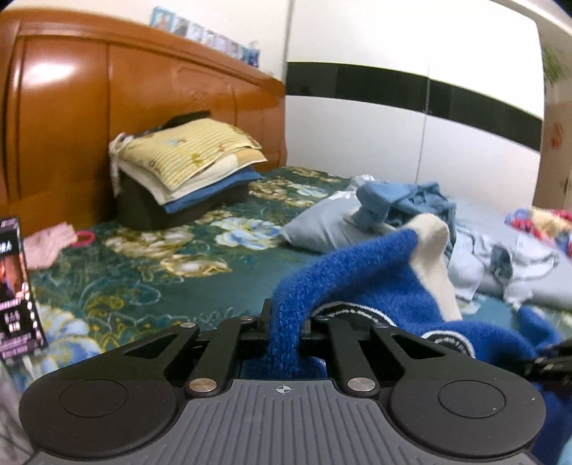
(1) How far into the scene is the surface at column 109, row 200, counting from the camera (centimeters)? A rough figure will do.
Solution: 60 cm
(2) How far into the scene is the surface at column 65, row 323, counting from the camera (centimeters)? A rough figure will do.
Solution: 25 cm
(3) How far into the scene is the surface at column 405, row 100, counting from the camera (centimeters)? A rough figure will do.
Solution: 153 cm
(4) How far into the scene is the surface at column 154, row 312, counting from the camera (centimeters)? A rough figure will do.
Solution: 33 cm
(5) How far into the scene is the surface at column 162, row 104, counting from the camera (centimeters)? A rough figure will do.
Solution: 69 cm
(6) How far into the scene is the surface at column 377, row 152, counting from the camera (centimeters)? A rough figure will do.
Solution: 172 cm
